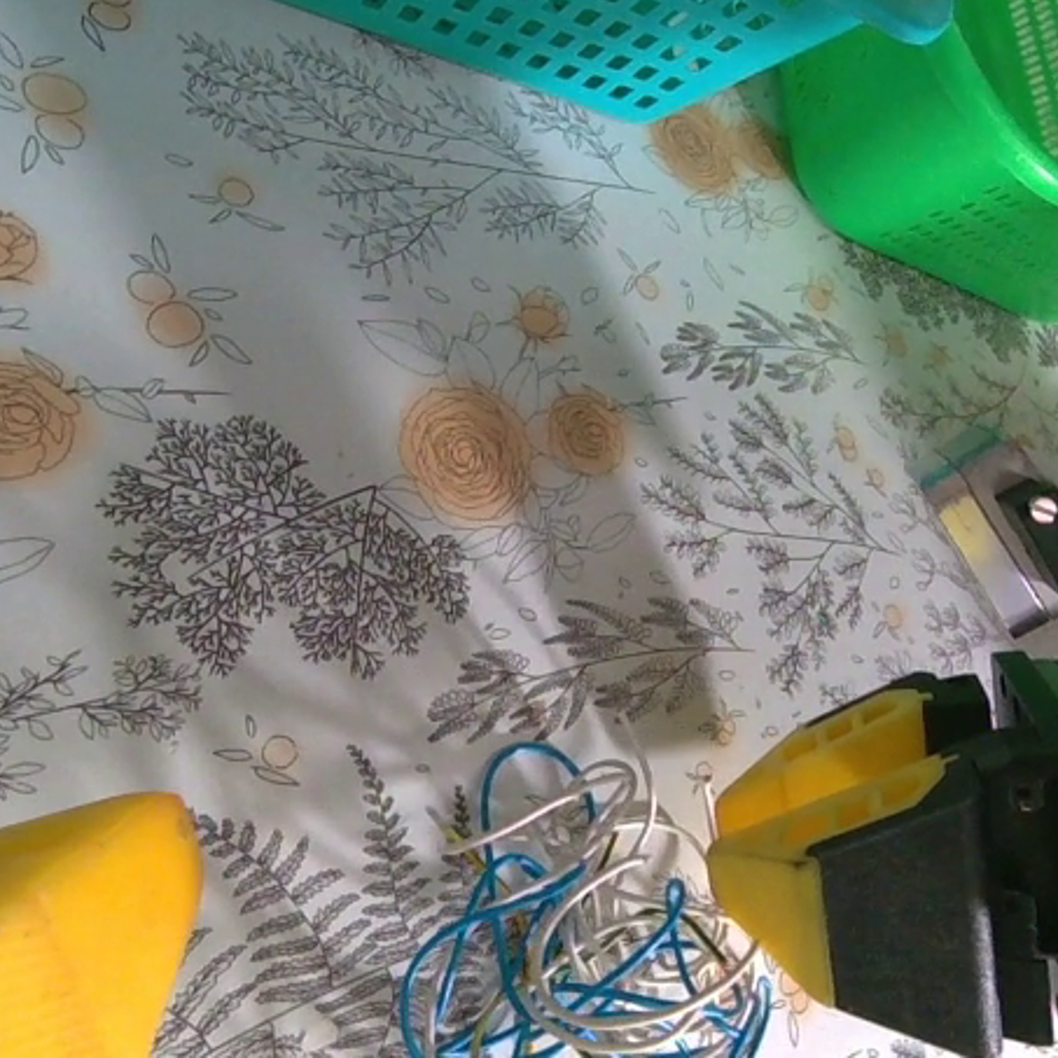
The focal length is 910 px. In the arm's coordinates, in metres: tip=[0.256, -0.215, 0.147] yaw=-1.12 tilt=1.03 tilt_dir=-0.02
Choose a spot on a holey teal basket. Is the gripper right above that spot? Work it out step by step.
Holey teal basket: at (627, 29)
Going straight down, the gripper lands at: (279, 870)
Error right in the image ≈ 0.050 m
Error up in the image ≈ 0.227 m
Image right, in the arm's axes = (cos(yaw), sin(yaw)) = (cos(-1.12), sin(-1.12)) = (0.436, -0.900)
Image up, in the arm's axes = (-sin(yaw), cos(yaw)) = (0.900, 0.436)
Move = error right · image right + error up · image up = 0.050 · (0.436, -0.900) + 0.227 · (0.900, 0.436) = (0.226, 0.054) m
Target = tip + move = (0.256, -0.215) + (0.226, 0.054) = (0.482, -0.161) m
Length of the move = √(0.226² + 0.054²) = 0.232 m
Lined up (within 0.02 m)? 0.232 ≥ 0.02, so no
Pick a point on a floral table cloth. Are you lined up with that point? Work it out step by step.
Floral table cloth: at (367, 414)
Going straight down, the gripper lands at: (279, 870)
Error right in the image ≈ 0.005 m
Error up in the image ≈ 0.110 m
Image right, in the arm's axes = (cos(yaw), sin(yaw)) = (cos(-1.12), sin(-1.12)) = (0.436, -0.900)
Image up, in the arm's axes = (-sin(yaw), cos(yaw)) = (0.900, 0.436)
Move = error right · image right + error up · image up = 0.005 · (0.436, -0.900) + 0.110 · (0.900, 0.436) = (0.101, 0.043) m
Target = tip + move = (0.256, -0.215) + (0.101, 0.043) = (0.357, -0.172) m
Length of the move = √(0.101² + 0.043²) = 0.110 m
Lined up (within 0.02 m)? 0.110 ≥ 0.02, so no
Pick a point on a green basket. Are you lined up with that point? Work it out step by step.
Green basket: at (912, 141)
Going straight down, the gripper lands at: (279, 870)
Error right in the image ≈ 0.162 m
Error up in the image ≈ 0.237 m
Image right, in the arm's axes = (cos(yaw), sin(yaw)) = (cos(-1.12), sin(-1.12)) = (0.436, -0.900)
Image up, in the arm's axes = (-sin(yaw), cos(yaw)) = (0.900, 0.436)
Move = error right · image right + error up · image up = 0.162 · (0.436, -0.900) + 0.237 · (0.900, 0.436) = (0.284, -0.042) m
Target = tip + move = (0.256, -0.215) + (0.284, -0.042) = (0.540, -0.257) m
Length of the move = √(0.284² + (-0.042)²) = 0.287 m
Lined up (within 0.02 m)? 0.287 ≥ 0.02, so no
